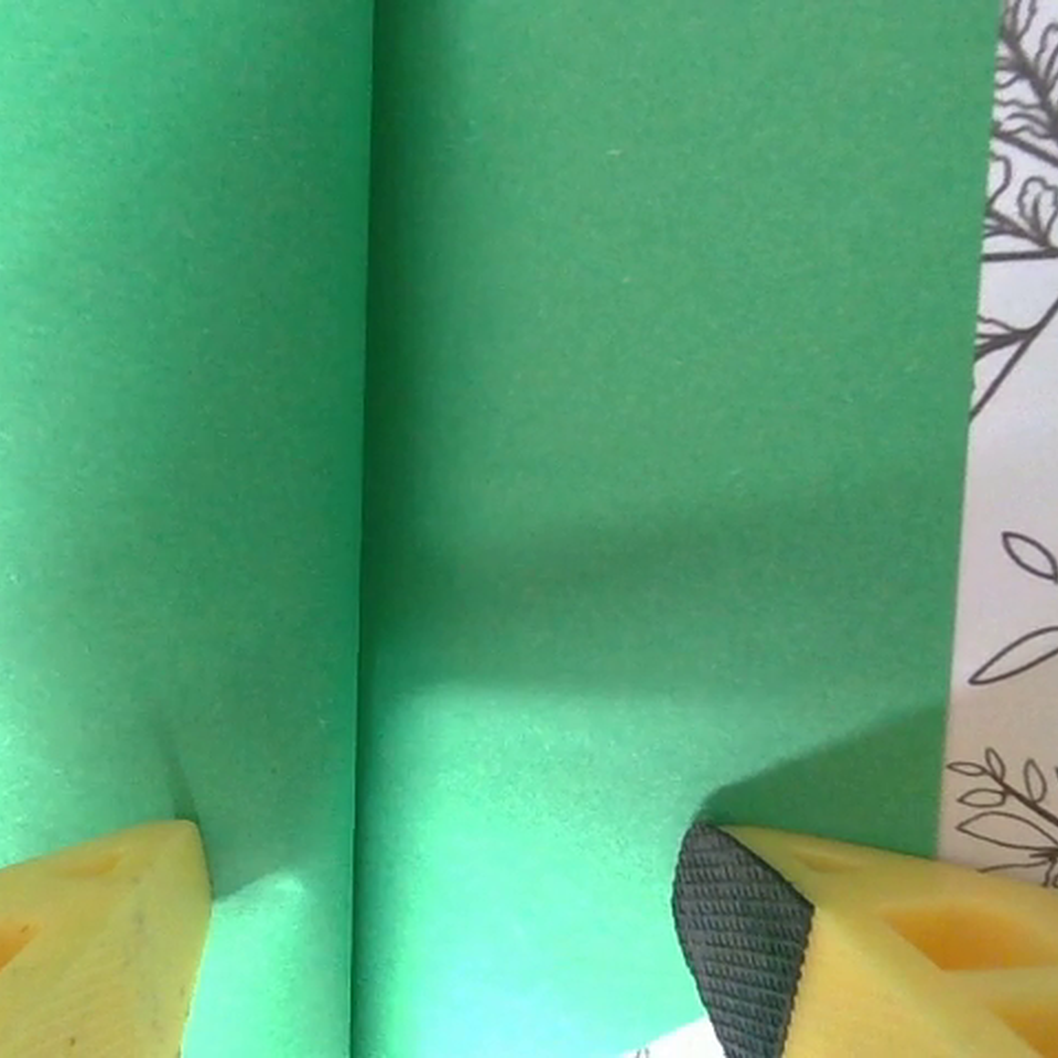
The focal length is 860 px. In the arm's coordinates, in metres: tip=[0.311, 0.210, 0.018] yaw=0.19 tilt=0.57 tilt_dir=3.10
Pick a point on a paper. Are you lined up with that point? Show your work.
Paper: pixel (624, 441)
Where the gripper would land: (492, 825)
Error right in the image ≈ 0.014 m
Error up in the image ≈ 0.045 m
Image right, in the arm's axes = (cos(yaw), sin(yaw)) = (cos(0.19), sin(0.19)) = (0.982, 0.189)
Image up, in the arm's axes = (-sin(yaw), cos(yaw)) = (-0.189, 0.982)
Move = error right × image right + error up × image up = 0.014 × (0.982, 0.189) + 0.045 × (-0.189, 0.982) = (0.005, 0.047) m
Goal = tip + move = (0.311, 0.210) + (0.005, 0.047) = (0.316, 0.257) m
Length of the move = √(0.005² + 0.047²) = 0.047 m
Lined up (within 0.02 m)? 0.047 ≥ 0.02, so no
